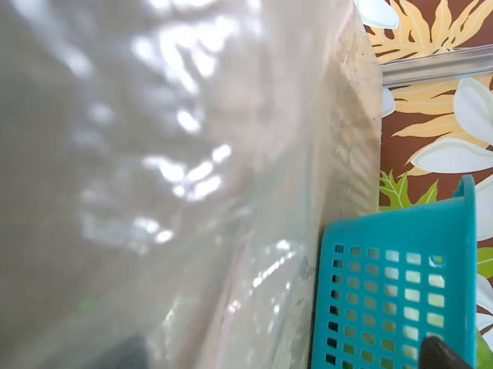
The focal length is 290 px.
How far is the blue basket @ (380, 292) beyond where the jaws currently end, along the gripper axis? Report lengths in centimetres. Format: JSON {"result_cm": 8.5}
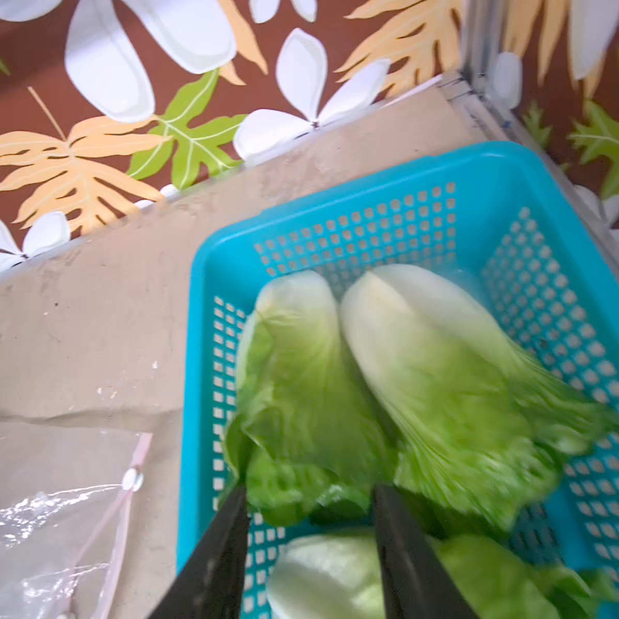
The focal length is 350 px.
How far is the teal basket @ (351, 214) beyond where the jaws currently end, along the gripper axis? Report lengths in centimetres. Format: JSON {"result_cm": 21.8}
